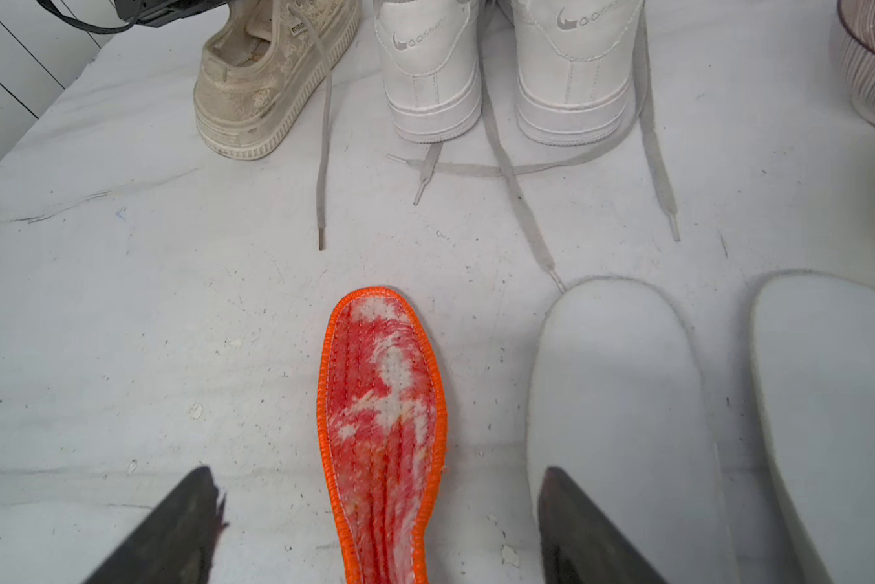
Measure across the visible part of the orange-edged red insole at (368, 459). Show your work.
True size ~ 6.7 cm
Edges: (321, 459), (444, 459)
Size in the image = 444 - 321 = 123 px
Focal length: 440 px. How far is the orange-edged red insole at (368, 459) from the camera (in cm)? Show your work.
Depth = focal length * true size / size in the image = 440 * 6.7 / 123 = 24.0 cm
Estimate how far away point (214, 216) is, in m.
0.389
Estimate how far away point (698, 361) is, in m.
0.227
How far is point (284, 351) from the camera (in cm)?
29.9
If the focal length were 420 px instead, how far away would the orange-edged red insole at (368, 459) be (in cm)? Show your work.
Depth = focal length * true size / size in the image = 420 * 6.7 / 123 = 22.9 cm
